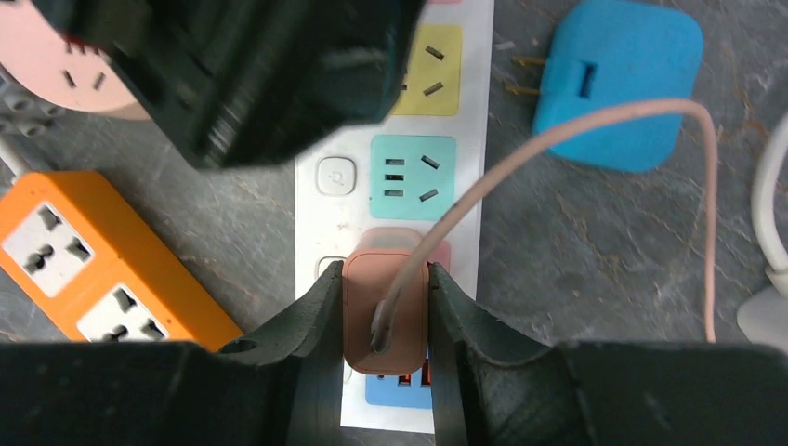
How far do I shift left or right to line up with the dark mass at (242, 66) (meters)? Probably 0.021 m to the left.
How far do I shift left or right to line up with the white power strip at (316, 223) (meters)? Probably 0.030 m to the left.
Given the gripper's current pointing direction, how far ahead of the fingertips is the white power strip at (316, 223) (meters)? 0.025 m forward.
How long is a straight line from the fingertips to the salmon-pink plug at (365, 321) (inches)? Looks like 1.1 in.
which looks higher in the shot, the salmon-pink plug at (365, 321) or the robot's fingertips In the shot, the robot's fingertips appear higher than the salmon-pink plug at (365, 321).
